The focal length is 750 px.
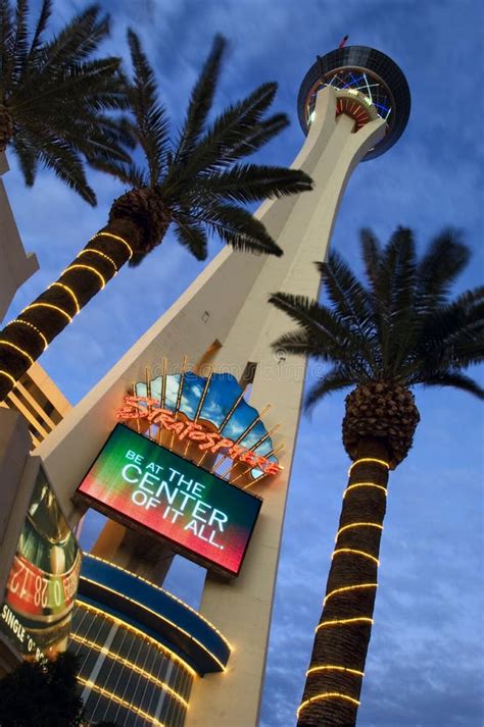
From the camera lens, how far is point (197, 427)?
2600cm

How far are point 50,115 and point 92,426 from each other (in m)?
11.1

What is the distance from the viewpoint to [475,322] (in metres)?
14.5

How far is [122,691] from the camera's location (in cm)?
1847

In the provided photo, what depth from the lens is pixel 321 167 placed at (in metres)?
44.0

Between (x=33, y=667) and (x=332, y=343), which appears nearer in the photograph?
(x=33, y=667)

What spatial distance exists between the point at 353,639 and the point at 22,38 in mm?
13553

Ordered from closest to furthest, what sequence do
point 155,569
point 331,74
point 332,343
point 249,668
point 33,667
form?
point 33,667 < point 332,343 < point 249,668 < point 155,569 < point 331,74

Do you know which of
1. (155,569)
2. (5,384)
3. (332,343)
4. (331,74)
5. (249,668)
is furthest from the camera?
(331,74)

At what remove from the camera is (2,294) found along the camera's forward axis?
66.8ft

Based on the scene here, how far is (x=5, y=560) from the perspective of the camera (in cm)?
757

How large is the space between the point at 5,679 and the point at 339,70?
5156cm

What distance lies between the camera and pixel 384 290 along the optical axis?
609 inches

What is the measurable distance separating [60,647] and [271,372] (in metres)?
23.2

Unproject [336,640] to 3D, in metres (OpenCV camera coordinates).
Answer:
(1.30, 3.84, 10.29)

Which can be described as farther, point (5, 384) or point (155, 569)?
point (155, 569)

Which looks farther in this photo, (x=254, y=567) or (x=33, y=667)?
(x=254, y=567)

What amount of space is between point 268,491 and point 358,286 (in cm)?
1200

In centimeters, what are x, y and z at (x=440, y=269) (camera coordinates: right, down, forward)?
(410, -194, 1539)

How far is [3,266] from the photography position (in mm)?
20484

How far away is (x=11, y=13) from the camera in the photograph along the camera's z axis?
16.1m

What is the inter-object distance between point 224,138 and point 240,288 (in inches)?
808

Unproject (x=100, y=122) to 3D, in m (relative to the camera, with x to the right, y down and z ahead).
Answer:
(-3.41, -5.81, 17.97)
